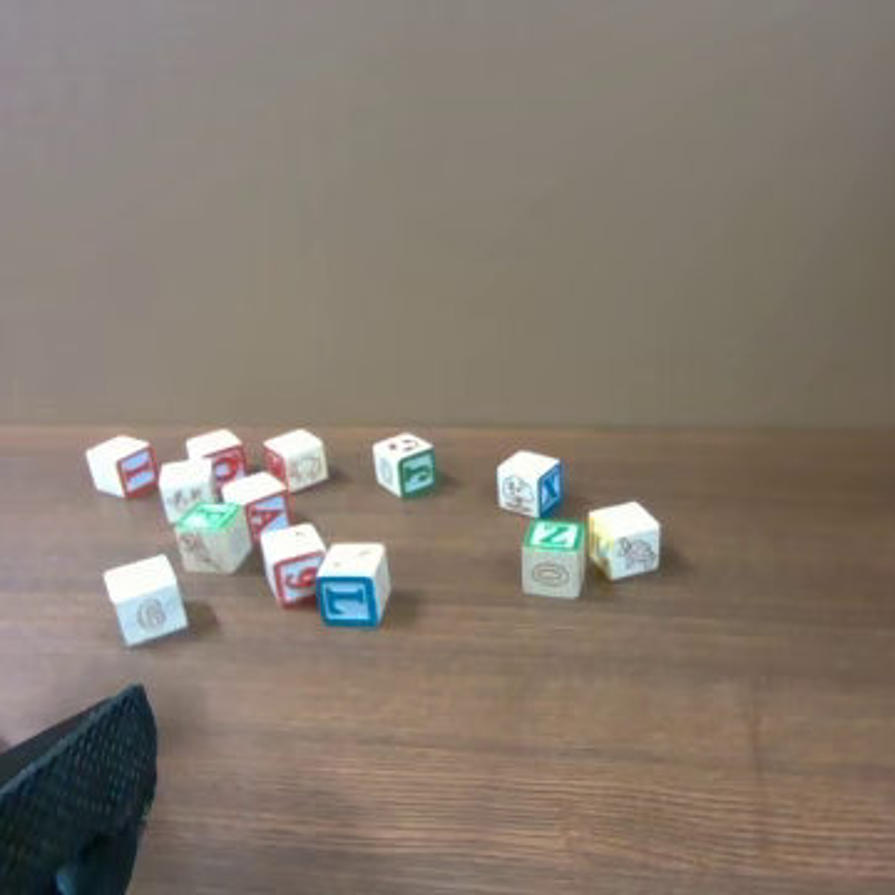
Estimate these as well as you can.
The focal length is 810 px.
Compared with the jaws, is the pale cube at x=142, y=585 on the left or the right?
[A] right [B] left
B
How far ahead of your fingertips is the blue-edged cube at x=351, y=575, counting only the way the gripper faces?
[A] 95 mm [B] 56 mm [C] 272 mm [D] 161 mm
C
if the hand moves 400 mm straight ahead, does it still fall short of the pale cube at x=142, y=585
[A] Yes [B] No
B
how far left or right do the fingers have to go to be in line with the blue-edged cube at x=351, y=575
[A] right 101 mm [B] left 101 mm
B
